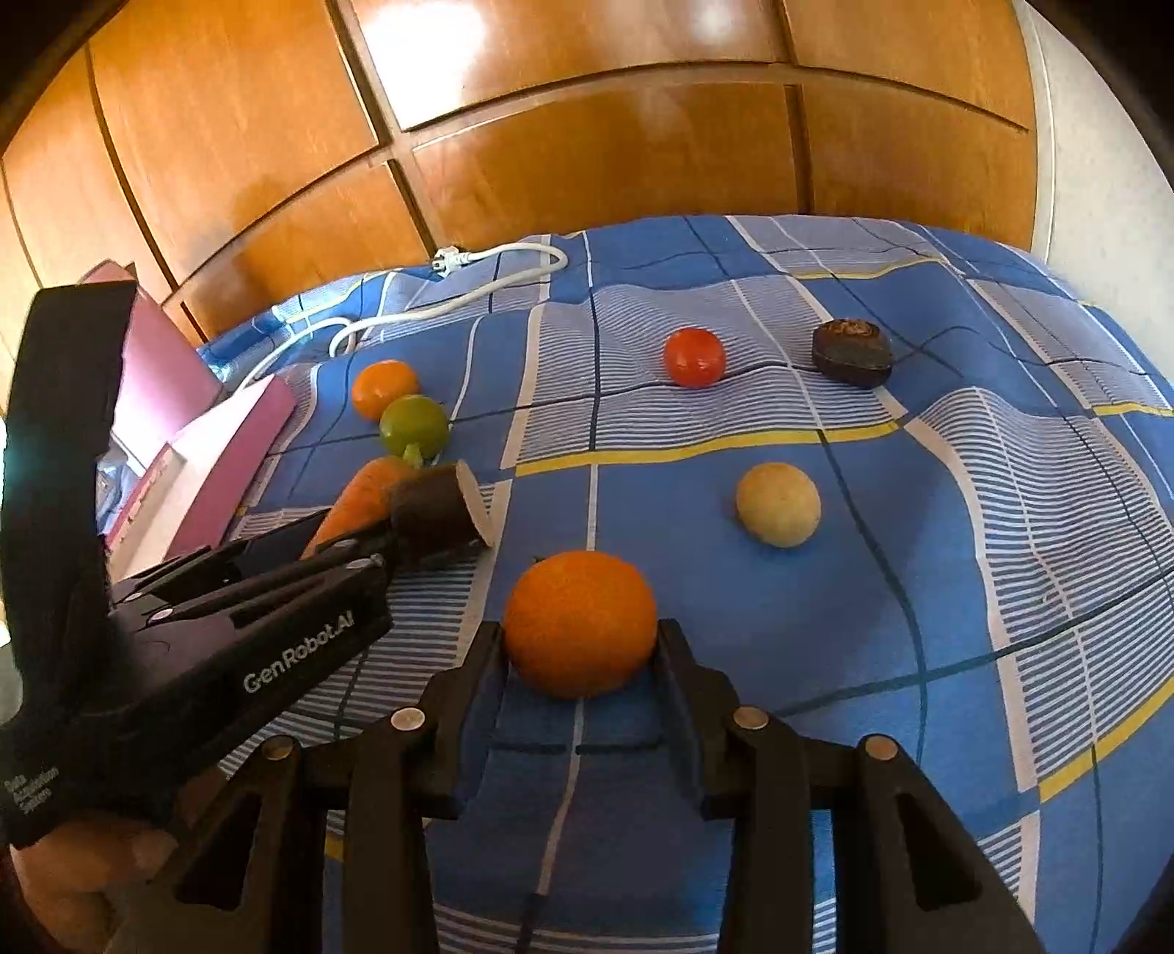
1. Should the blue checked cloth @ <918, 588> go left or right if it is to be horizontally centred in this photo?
Left.
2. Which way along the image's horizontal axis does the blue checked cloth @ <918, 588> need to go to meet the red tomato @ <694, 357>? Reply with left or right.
Left.
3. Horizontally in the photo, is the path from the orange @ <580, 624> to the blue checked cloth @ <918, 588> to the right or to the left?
Right.
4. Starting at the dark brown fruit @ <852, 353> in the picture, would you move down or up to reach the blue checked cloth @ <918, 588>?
Down.
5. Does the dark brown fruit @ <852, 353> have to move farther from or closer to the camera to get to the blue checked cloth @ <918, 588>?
Closer.
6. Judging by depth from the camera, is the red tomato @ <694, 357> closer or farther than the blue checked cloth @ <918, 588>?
Farther.
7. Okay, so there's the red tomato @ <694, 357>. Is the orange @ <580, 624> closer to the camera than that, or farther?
Closer.
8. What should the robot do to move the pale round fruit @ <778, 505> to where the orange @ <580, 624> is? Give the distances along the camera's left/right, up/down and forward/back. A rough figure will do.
Left by 6 centimetres, then down by 3 centimetres, then back by 2 centimetres.
